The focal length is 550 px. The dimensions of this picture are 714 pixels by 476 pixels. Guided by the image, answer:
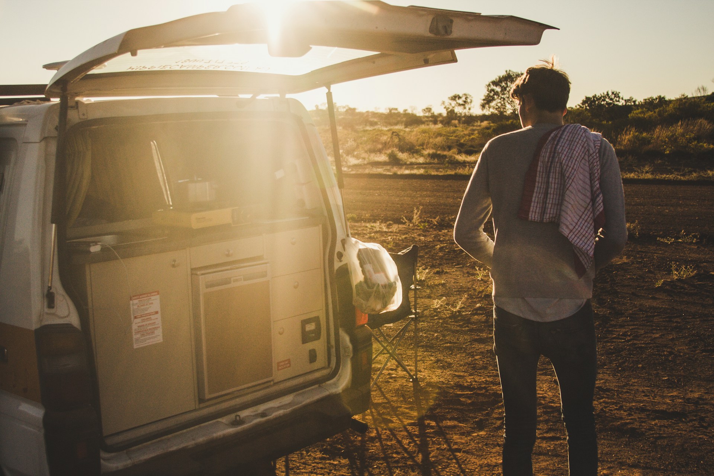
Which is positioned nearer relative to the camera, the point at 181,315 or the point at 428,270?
the point at 181,315

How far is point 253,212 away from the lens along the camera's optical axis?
2945mm

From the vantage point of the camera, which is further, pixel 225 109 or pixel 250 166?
pixel 250 166

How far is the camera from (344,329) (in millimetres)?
2914

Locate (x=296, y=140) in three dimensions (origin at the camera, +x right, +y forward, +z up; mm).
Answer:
(-329, 2996, 529)

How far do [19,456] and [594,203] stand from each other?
2.39 m

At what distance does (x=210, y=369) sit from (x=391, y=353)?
5.60 feet

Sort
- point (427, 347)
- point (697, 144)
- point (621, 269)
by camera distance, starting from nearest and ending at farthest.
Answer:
point (427, 347)
point (621, 269)
point (697, 144)

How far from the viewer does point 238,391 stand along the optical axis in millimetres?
2658

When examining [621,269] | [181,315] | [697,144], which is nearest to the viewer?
[181,315]

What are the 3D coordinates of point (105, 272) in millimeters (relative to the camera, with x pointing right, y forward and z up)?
(-1007, 2203, -139)

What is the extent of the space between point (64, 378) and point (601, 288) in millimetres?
5594

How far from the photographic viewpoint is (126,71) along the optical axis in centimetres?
257

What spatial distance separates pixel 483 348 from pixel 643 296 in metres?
2.32

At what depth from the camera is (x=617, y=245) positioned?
2055 millimetres

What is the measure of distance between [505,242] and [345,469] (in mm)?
1659

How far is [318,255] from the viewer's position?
2.93 metres

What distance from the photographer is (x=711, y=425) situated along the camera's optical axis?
3.29 metres

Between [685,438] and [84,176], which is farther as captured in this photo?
[685,438]

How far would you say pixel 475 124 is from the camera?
51031 millimetres

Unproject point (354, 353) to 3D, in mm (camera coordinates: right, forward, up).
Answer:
(-13, 2885, -603)

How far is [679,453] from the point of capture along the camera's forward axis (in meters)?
3.01

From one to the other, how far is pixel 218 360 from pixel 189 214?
0.69 m
